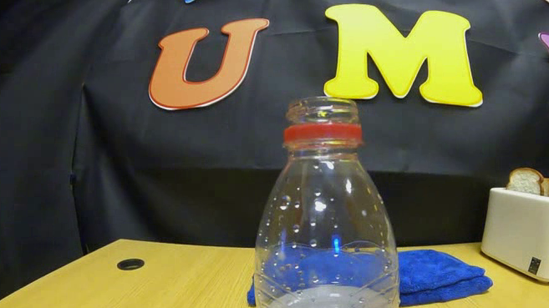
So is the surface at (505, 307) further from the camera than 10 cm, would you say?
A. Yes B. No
A
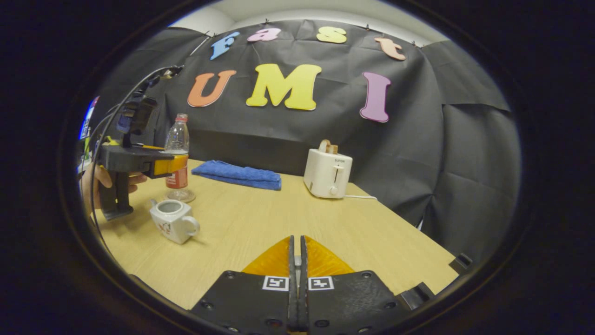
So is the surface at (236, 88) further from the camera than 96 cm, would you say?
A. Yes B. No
B
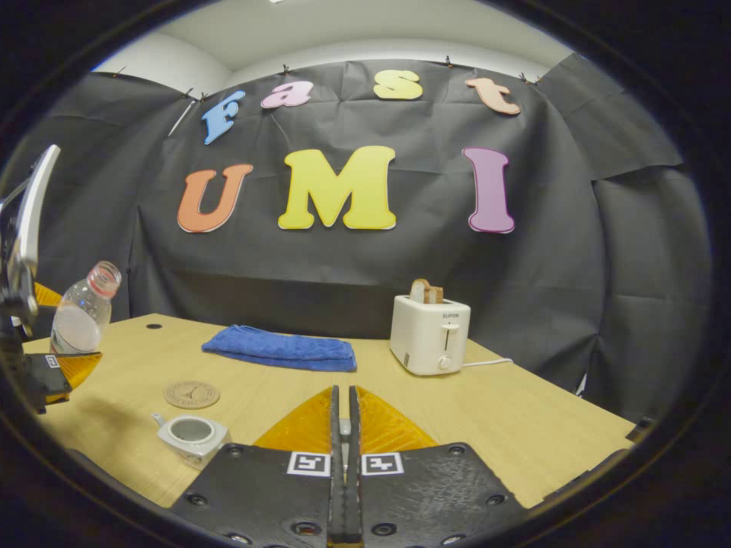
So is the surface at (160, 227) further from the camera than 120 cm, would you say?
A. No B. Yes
A
